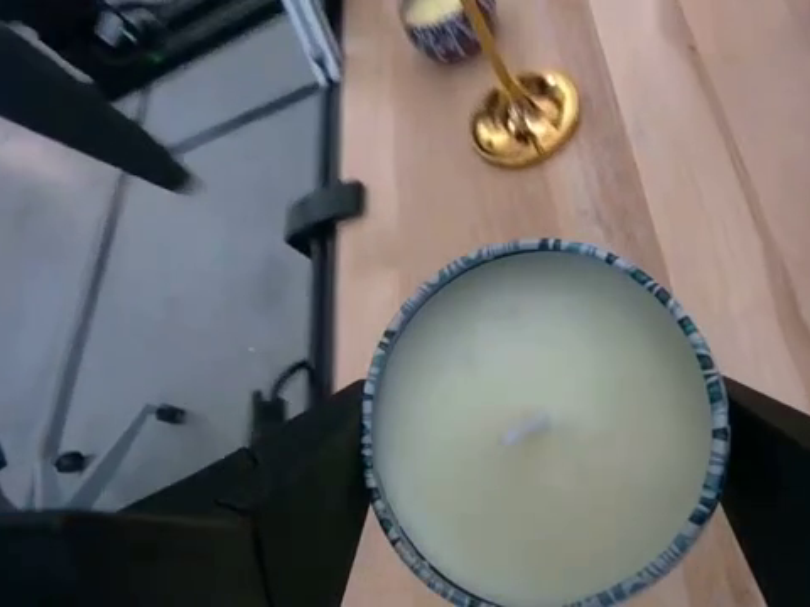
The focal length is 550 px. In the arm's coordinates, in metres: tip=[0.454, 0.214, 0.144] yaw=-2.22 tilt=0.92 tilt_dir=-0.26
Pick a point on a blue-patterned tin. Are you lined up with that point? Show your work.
Blue-patterned tin: at (542, 413)
Going straight down, the gripper lands at: (536, 399)
Error right in the image ~ 0.006 m
Error up in the image ~ -0.007 m
Image right, in the arm's axes = (cos(yaw), sin(yaw)) = (cos(-2.22), sin(-2.22)) = (-0.605, -0.797)
Image up, in the arm's axes = (-sin(yaw), cos(yaw)) = (0.797, -0.605)
Move = error right * image right + error up * image up = 0.006 * (-0.605, -0.797) + (-0.007) * (0.797, -0.605) = (-0.009, -0.001) m
New position = tip + move = (0.454, 0.214) + (-0.009, -0.001) = (0.445, 0.213) m
Distance to move = sqrt((-0.009)**2 + (-0.001)**2) = 0.009 m
Lined up (within 0.02 m)? 0.009 < 0.02, so yes
